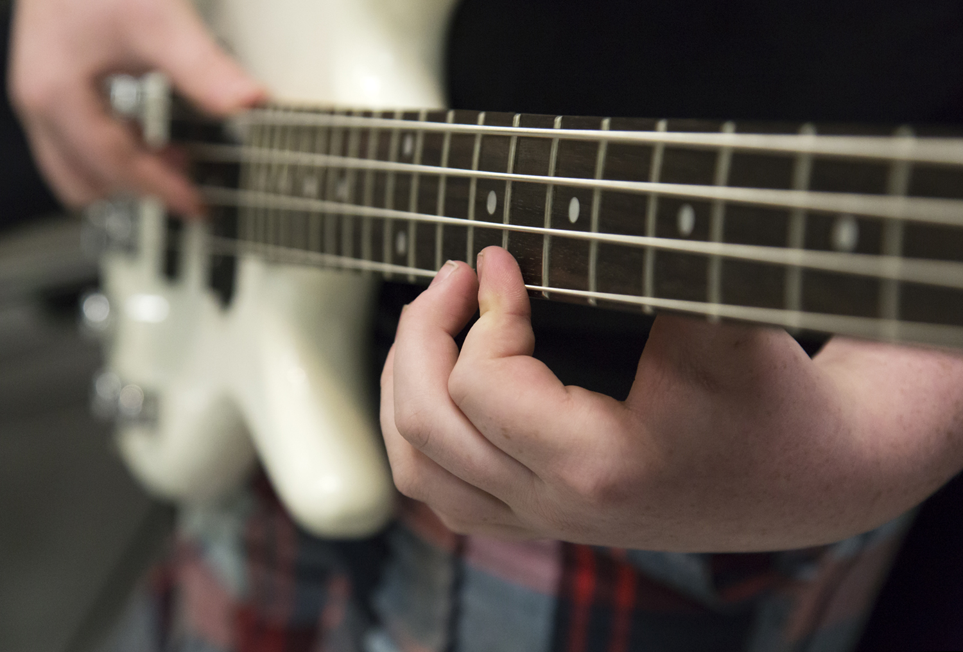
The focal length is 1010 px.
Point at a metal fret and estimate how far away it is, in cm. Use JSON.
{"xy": [895, 241], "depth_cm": 21.6}
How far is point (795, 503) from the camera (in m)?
0.294
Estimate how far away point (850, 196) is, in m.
0.221
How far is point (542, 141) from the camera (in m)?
0.278
